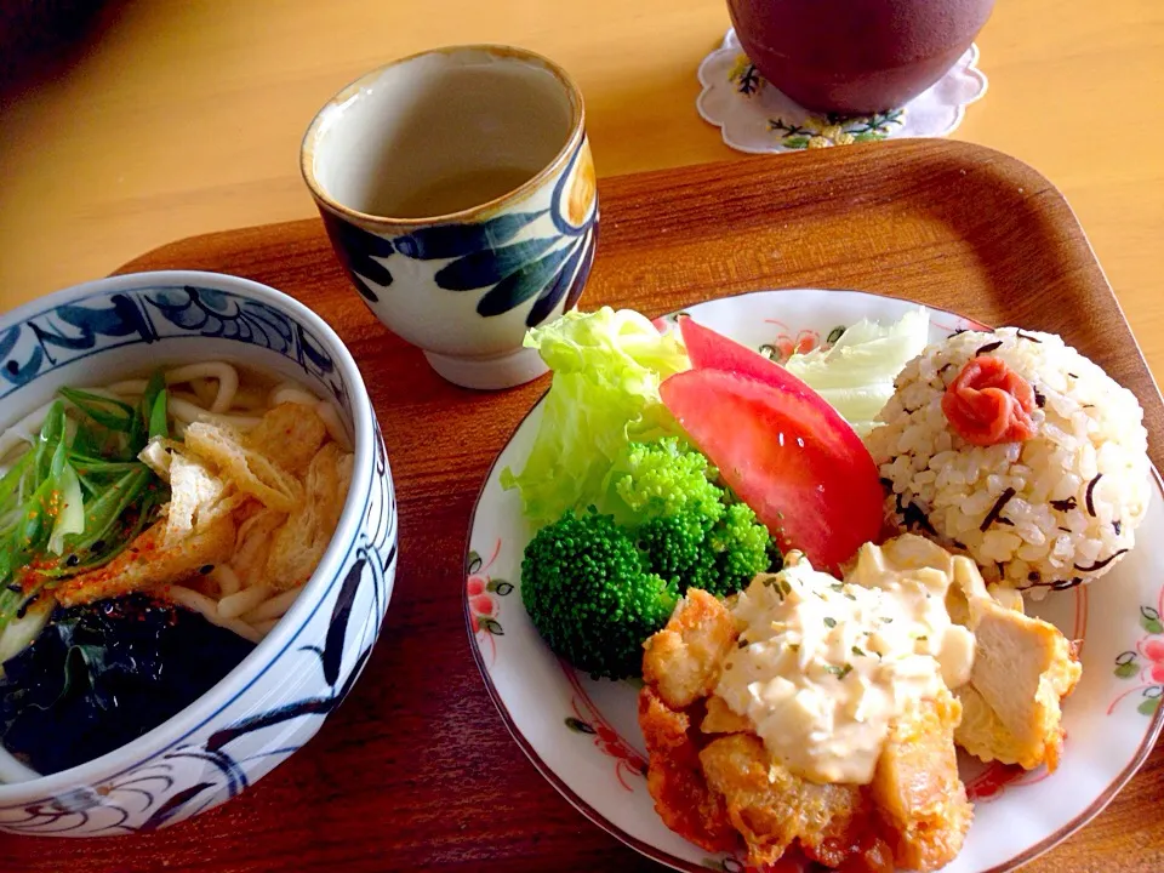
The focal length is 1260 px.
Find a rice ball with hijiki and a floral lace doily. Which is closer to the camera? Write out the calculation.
Rice ball with hijiki: at (1015, 456), depth ~ 29.8 cm
Floral lace doily: at (805, 129), depth ~ 46.4 cm
Comparison: 29.8 < 46.4
Answer: rice ball with hijiki
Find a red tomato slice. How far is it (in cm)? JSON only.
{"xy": [783, 460], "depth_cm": 32.2}
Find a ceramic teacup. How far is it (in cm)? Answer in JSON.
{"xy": [461, 203], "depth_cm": 36.8}
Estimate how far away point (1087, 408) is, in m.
0.298
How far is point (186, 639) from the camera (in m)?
0.281
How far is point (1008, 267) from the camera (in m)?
0.373
